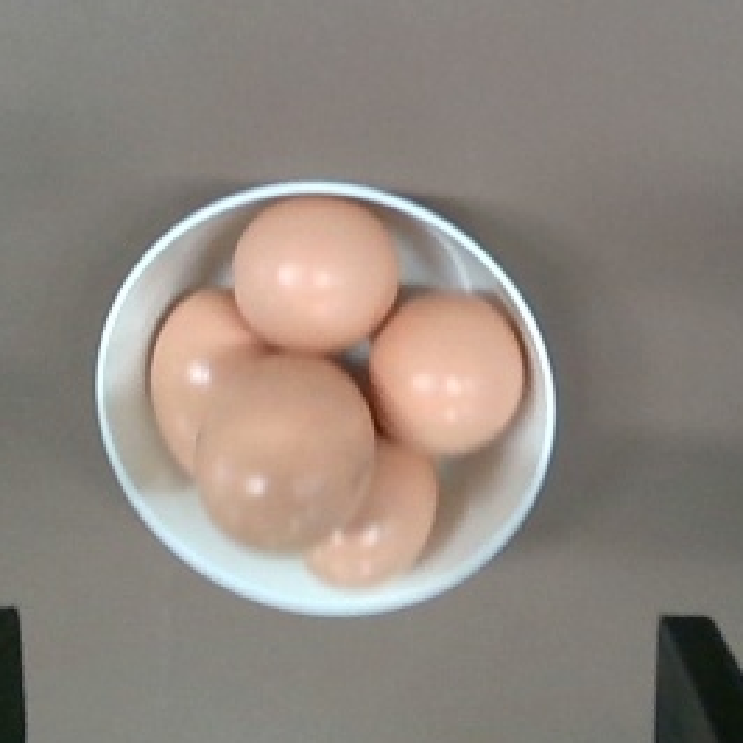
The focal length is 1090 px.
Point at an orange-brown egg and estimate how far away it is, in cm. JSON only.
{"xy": [448, 358], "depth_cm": 27.1}
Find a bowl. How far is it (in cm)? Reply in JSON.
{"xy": [490, 490], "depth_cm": 29.3}
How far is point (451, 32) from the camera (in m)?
0.296
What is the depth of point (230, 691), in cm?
35.8
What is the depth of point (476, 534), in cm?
29.1
